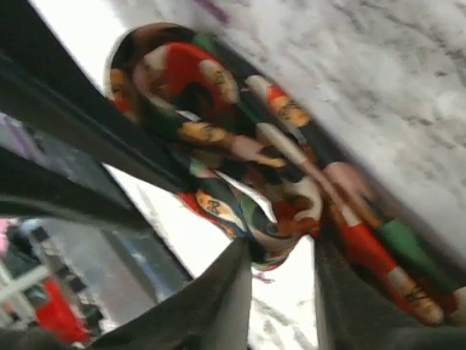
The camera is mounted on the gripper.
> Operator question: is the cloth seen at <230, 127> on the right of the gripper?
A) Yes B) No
B) No
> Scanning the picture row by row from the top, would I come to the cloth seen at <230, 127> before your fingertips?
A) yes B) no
A) yes
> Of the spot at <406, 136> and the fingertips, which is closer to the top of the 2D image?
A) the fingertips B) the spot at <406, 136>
B) the spot at <406, 136>
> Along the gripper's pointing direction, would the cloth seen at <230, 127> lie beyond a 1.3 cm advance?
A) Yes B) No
A) Yes
